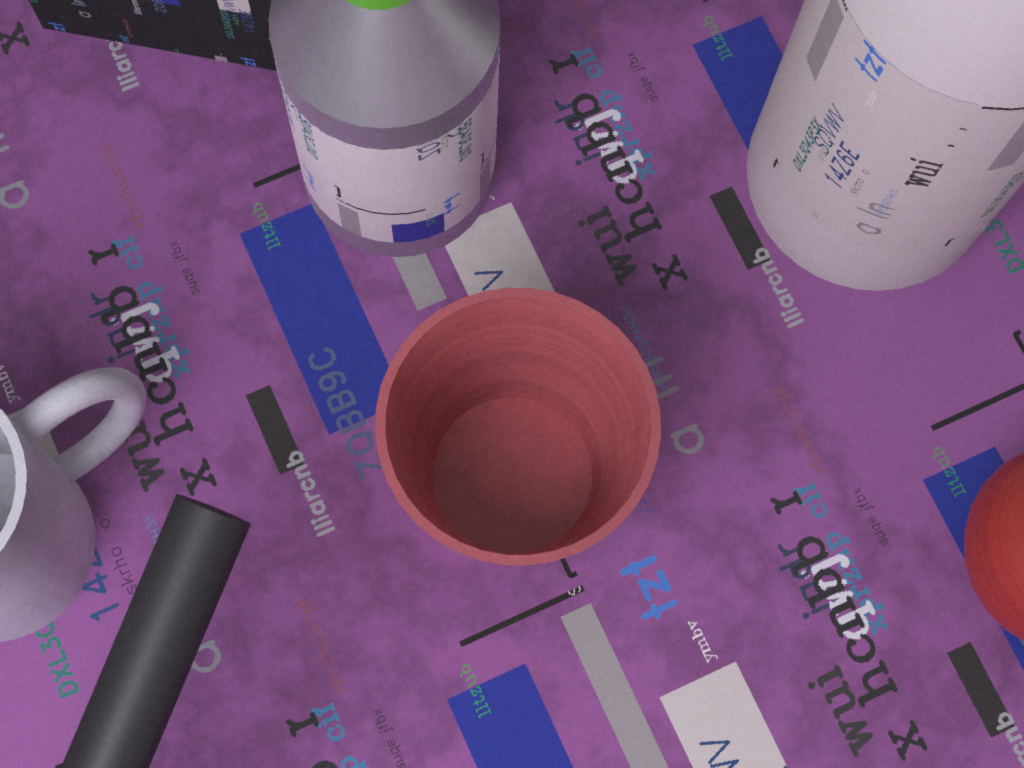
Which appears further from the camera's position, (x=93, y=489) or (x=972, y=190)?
(x=93, y=489)

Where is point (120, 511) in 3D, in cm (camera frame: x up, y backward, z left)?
(-4.3, -58.6, 13.1)

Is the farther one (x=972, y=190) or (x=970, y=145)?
(x=972, y=190)

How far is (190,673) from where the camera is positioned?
0.573 m

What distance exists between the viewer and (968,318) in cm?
61.1

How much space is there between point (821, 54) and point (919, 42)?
56 millimetres

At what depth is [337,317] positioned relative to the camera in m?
0.606

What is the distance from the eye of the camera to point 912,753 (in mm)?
572

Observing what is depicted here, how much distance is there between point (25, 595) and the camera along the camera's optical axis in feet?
1.748

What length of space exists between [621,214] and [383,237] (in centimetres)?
8.7

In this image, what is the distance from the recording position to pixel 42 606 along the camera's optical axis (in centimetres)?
55.5

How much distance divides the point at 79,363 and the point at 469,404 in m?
0.135

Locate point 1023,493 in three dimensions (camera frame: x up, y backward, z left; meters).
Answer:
(-0.034, -0.541, -0.158)

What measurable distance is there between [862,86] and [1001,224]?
6.16 inches

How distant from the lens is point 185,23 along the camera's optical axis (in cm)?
60.5

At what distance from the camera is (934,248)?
57.4cm

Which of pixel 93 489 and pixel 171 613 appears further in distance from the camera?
pixel 93 489

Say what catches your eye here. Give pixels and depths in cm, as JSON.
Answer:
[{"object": "mug", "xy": [53, 497], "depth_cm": 52.5}]
